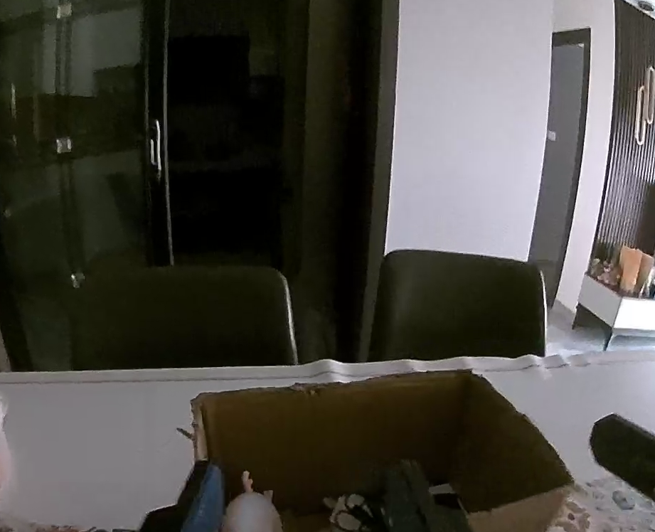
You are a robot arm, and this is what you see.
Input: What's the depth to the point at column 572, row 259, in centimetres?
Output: 273 centimetres
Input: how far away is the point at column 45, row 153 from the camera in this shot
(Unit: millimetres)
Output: 1276 millimetres
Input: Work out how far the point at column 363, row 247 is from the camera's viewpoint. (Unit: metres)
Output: 1.51 metres
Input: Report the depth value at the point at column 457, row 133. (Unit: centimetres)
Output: 139 centimetres
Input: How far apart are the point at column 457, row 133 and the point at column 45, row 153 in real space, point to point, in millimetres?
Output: 1398 millimetres
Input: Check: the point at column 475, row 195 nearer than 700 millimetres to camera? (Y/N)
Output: N
